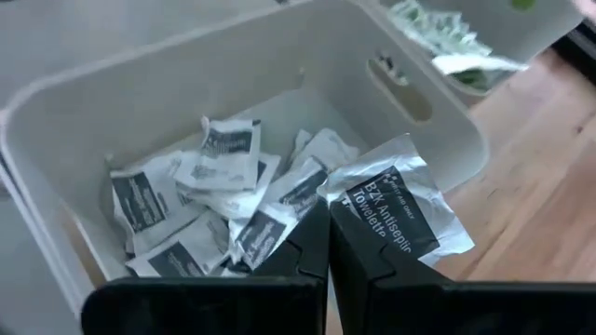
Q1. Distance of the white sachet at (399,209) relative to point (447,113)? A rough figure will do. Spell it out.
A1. Ninety-nine millimetres.

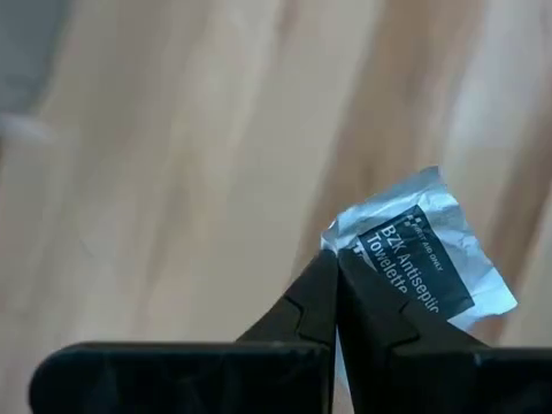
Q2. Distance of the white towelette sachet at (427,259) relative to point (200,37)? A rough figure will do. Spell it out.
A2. One hundred fifty-one millimetres.

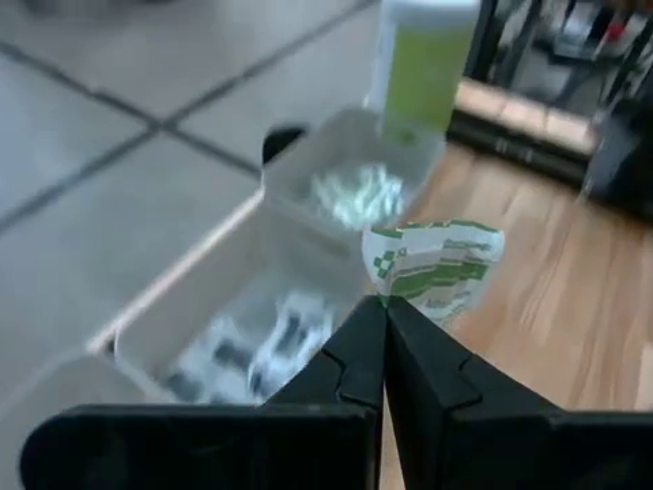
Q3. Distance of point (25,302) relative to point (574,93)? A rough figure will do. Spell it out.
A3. Two thousand six hundred thirty-four millimetres.

